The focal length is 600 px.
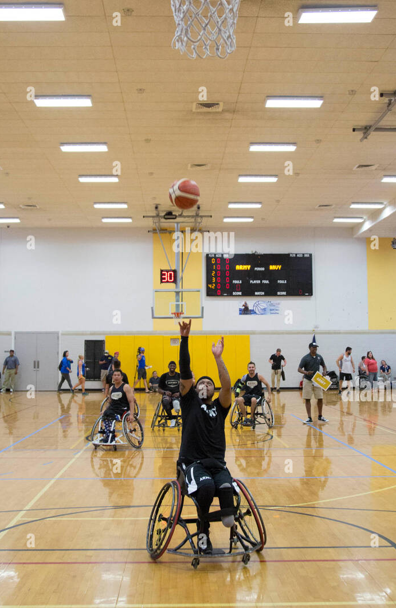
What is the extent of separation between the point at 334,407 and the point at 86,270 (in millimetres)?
9909

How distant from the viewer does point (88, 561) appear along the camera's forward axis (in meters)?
4.81

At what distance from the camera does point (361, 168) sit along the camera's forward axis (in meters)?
13.4

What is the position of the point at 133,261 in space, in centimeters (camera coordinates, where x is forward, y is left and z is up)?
(2098, 226, 150)

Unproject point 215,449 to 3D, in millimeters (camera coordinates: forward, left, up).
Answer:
(4990, -147, -1195)

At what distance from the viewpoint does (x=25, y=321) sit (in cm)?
2089

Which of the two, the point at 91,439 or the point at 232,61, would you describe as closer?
the point at 232,61

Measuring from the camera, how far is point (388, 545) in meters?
5.11

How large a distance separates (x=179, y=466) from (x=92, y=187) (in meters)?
11.4

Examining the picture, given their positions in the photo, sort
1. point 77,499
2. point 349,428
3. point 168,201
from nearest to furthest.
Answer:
point 77,499, point 349,428, point 168,201

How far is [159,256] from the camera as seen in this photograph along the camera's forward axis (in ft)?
68.6

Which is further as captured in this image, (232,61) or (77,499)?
(232,61)

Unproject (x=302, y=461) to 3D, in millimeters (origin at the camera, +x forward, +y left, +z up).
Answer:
(8876, -1530, -2303)

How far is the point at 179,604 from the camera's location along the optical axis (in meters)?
3.95

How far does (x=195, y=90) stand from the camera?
9.11 m

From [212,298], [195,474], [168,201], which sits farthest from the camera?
[212,298]

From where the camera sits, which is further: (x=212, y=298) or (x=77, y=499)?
(x=212, y=298)

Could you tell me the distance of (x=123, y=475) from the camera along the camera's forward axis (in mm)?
8019

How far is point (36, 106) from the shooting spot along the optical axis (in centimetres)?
980

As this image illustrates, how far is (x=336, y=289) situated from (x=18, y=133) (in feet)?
43.9

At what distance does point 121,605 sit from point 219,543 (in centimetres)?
149

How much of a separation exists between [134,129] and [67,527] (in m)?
7.38

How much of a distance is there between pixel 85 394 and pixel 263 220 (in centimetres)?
830
